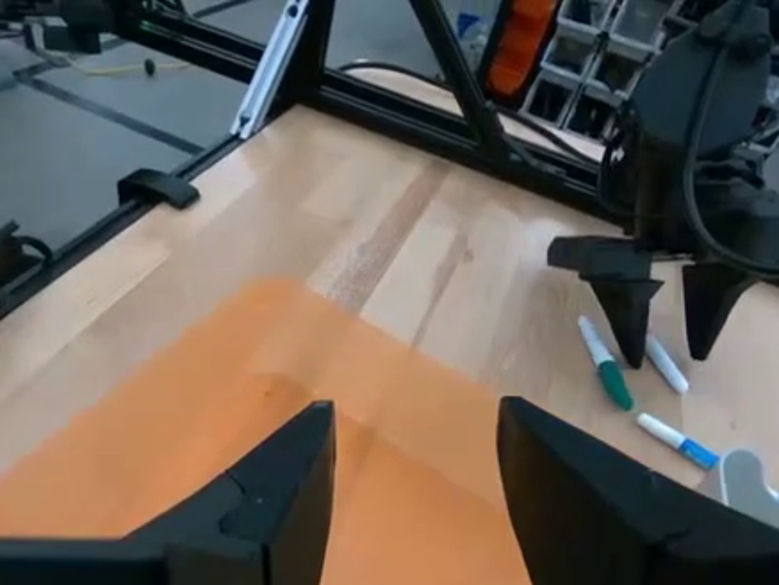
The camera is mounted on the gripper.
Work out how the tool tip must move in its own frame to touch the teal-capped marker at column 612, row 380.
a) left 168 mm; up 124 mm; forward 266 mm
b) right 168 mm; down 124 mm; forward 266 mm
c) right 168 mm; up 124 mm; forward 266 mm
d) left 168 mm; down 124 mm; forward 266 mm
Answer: b
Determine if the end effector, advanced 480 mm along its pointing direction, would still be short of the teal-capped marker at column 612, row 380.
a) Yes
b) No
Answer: b
